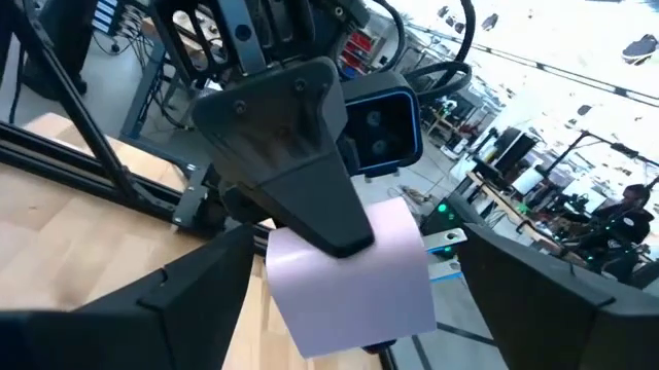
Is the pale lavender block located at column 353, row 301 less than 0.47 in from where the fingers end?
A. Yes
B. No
B
